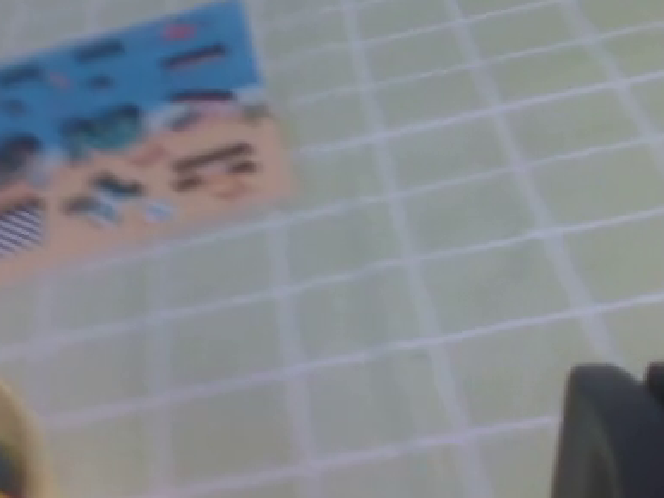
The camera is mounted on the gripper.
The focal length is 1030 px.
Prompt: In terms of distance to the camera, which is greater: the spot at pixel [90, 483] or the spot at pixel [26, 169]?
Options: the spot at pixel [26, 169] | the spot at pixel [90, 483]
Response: the spot at pixel [26, 169]

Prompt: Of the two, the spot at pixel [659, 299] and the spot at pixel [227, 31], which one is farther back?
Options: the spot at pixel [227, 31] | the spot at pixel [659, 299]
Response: the spot at pixel [227, 31]

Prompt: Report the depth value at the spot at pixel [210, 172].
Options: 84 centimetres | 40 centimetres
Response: 40 centimetres

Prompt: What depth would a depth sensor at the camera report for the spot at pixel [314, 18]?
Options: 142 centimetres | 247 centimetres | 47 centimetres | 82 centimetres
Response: 47 centimetres

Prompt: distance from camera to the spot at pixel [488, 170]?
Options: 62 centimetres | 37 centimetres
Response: 37 centimetres

